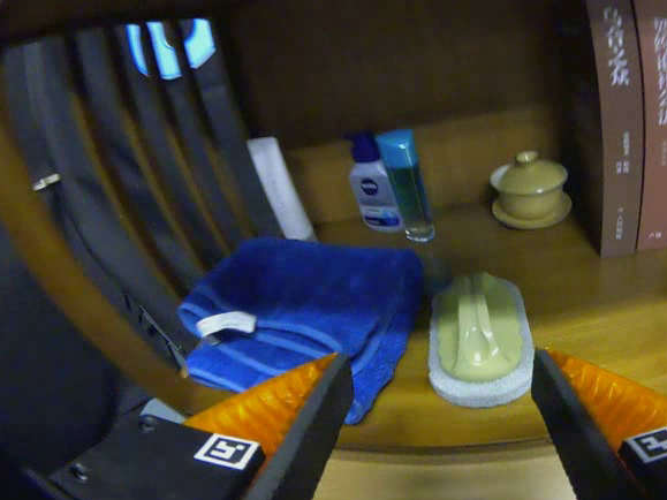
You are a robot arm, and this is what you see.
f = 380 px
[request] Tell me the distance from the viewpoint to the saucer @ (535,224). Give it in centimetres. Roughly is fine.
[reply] 35 centimetres.
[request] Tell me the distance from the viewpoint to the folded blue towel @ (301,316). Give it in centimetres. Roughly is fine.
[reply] 27 centimetres.
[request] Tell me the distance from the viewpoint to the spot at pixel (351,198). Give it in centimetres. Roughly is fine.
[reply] 51 centimetres.
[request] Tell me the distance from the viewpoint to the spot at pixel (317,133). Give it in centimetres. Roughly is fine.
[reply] 46 centimetres.
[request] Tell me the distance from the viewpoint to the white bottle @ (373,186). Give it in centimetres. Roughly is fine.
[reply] 42 centimetres.
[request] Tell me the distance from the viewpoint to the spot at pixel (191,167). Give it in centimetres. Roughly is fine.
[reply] 37 centimetres.
